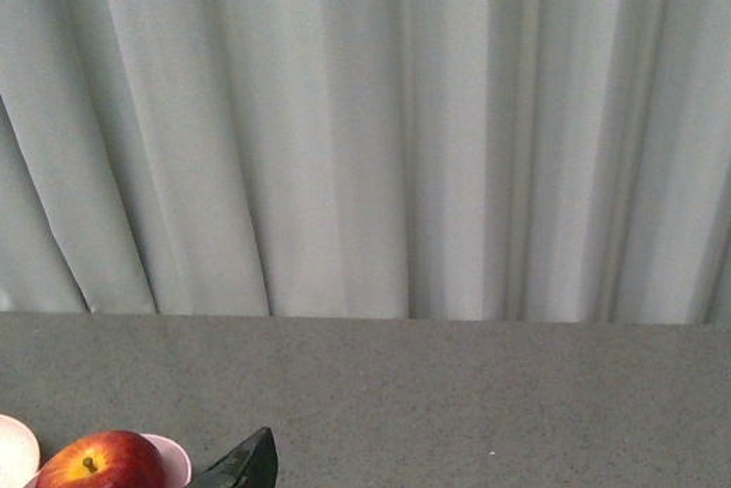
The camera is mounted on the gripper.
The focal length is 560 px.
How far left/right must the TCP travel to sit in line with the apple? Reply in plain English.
Something like 24 cm to the left.
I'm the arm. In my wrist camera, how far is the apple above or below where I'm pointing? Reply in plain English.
About 22 cm down.
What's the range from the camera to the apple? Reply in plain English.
37 cm.
